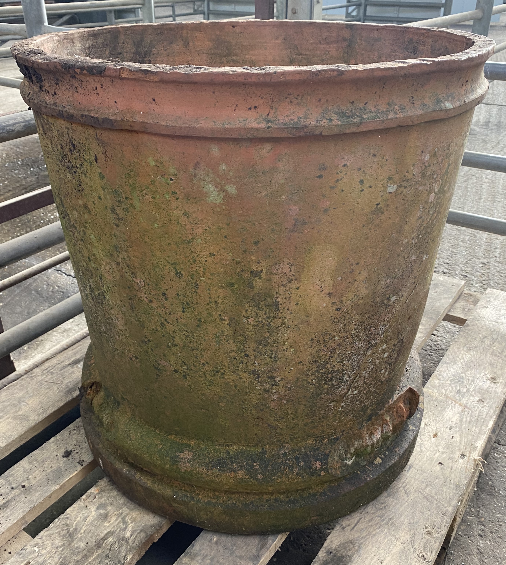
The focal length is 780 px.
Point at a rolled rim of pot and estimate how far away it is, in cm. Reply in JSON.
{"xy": [252, 77], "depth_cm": 84.2}
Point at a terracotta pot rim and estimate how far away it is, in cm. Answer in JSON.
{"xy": [248, 74], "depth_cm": 84.0}
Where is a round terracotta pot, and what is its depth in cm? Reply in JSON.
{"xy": [254, 250], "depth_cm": 92.9}
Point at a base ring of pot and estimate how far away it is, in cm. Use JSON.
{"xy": [259, 503], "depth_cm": 107.9}
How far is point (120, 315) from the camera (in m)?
1.038
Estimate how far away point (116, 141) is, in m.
0.905
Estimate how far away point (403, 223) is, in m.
0.969
